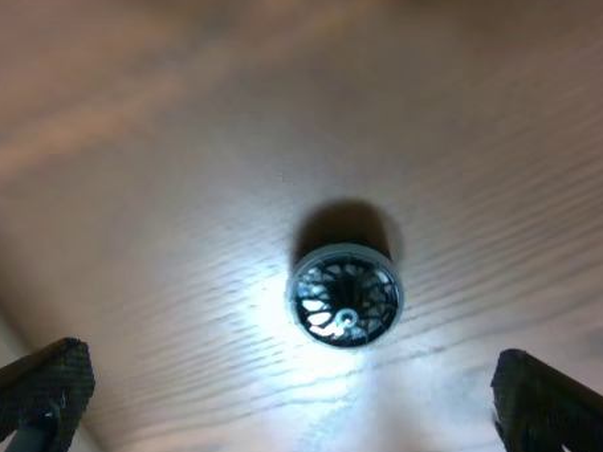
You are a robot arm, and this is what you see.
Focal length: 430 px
1. the spot at (145, 222) vs the spot at (392, 29), which is further away
Reply in plain English.
In this photo, of the spot at (145, 222) and the spot at (392, 29), the more distant one is the spot at (145, 222).
2. Checking: how far is the spot at (392, 374) from my camera right now? Reply in plain English.
In camera coordinates, the spot at (392, 374) has a depth of 22.8 centimetres.
3. What's the range from the camera to the spot at (164, 424)? Reply in plain English.
From where the picture was taken, the spot at (164, 424) is about 24.7 centimetres away.
4. Where along the depth axis is the spot at (373, 49), counting from the camera? Reply in plain English.
The camera is separated from the spot at (373, 49) by 17.1 centimetres.
5. When you look at this photo, can you tell me which of the two, the spot at (285, 399) or the spot at (65, 49), is positioned farther away from the camera that took it? Reply in plain English.
Comparing the spot at (285, 399) with the spot at (65, 49), the object at greater depth is the spot at (285, 399).
